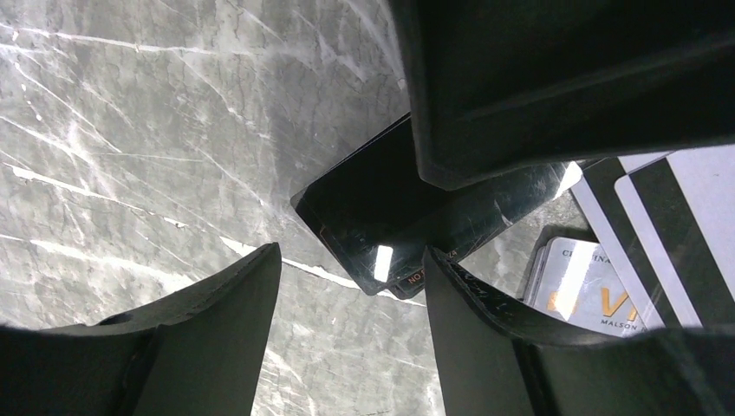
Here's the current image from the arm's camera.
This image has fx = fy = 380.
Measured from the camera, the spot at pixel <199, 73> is 5.9in away.
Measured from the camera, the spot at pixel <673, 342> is 1.3in away.
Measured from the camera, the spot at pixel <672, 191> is 5.2in away.
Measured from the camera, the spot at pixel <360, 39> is 5.3in away.
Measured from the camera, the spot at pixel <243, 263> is 4.6in away.
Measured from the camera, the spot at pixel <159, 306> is 3.3in away.
